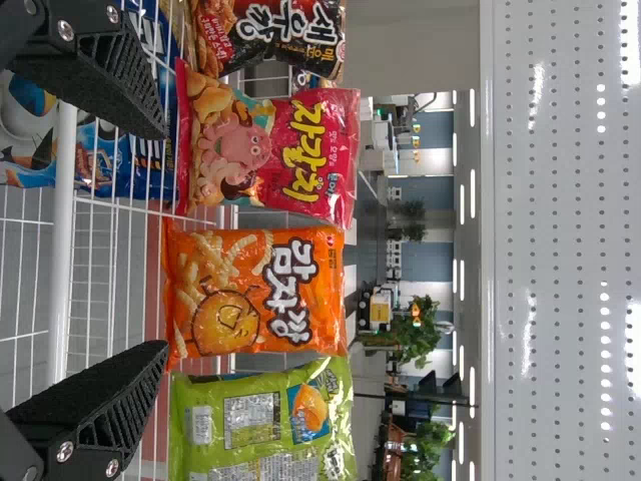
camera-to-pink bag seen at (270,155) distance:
45 cm
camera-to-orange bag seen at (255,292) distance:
44 cm
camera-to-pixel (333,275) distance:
48 cm
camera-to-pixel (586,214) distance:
44 cm
